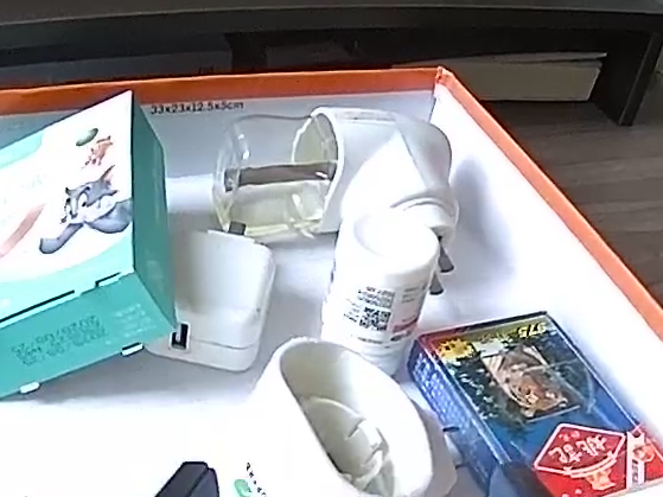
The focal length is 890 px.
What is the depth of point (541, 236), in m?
0.34
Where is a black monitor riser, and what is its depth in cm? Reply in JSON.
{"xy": [172, 6], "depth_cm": 34.2}
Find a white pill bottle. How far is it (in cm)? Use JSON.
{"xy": [380, 291], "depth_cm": 27.3}
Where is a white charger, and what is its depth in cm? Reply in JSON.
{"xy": [220, 303], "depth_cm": 28.4}
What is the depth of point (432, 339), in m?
0.30
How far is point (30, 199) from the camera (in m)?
0.28
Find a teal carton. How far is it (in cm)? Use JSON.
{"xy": [59, 243], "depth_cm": 26.0}
